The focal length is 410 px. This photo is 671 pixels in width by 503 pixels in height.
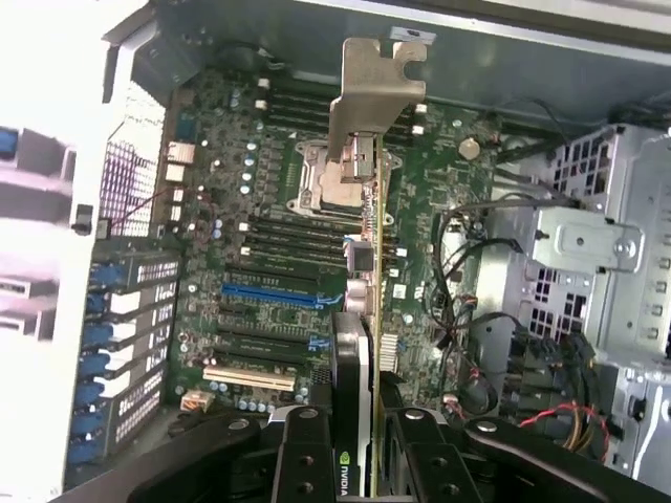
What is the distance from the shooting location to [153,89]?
31.9 cm

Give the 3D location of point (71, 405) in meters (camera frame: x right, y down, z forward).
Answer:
(-0.159, 0.090, 0.248)

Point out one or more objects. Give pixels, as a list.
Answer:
- gpu [362,284]

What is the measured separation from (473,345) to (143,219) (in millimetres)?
330

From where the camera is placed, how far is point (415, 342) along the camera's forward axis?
0.401m

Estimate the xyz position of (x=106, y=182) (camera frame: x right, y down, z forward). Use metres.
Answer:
(-0.154, -0.050, 0.277)

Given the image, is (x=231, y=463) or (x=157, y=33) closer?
(x=231, y=463)

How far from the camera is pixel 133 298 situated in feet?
0.990

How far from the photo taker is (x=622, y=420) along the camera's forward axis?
1.052 ft

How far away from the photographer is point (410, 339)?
40.1 cm

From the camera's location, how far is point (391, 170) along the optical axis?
394mm

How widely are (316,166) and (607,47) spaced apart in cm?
23.5

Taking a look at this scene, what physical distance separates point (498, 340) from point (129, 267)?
1.129 ft

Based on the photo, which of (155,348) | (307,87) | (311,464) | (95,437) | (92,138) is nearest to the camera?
(311,464)

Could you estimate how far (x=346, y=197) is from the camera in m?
0.389

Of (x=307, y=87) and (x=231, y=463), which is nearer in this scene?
(x=231, y=463)

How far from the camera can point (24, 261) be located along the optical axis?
0.406 metres

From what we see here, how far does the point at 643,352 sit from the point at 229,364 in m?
0.356
